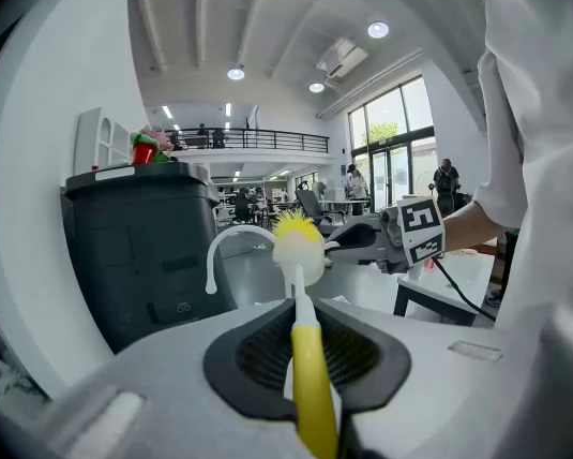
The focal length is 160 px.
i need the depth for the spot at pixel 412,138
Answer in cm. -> 346.1 cm
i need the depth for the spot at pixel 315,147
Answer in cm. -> 616.9 cm
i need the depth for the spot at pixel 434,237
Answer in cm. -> 17.4 cm
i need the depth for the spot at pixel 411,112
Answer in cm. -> 321.3 cm
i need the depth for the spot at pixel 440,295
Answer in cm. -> 49.1 cm
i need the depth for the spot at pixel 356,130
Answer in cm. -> 526.7 cm
